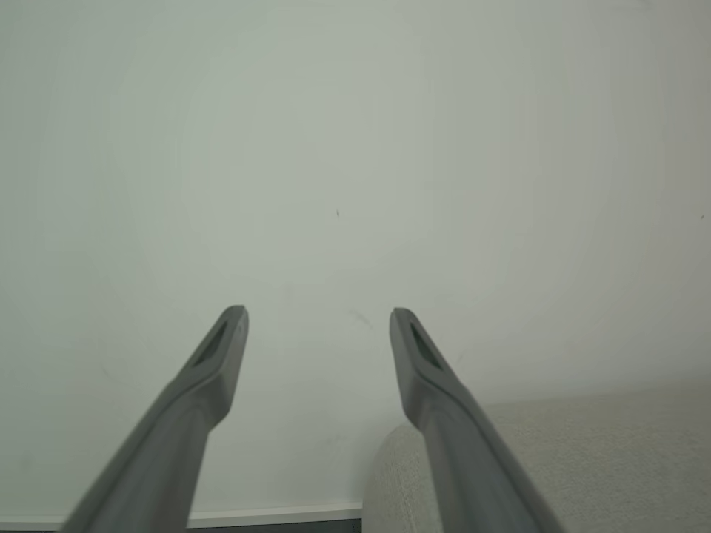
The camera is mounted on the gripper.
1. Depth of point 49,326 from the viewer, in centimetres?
~52.2 centimetres
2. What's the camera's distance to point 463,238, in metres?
~0.540 metres
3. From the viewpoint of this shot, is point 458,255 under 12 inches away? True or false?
False
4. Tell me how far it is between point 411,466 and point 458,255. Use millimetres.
~290 millimetres
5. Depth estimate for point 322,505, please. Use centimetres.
~62.6 centimetres
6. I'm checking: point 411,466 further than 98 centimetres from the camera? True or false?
False
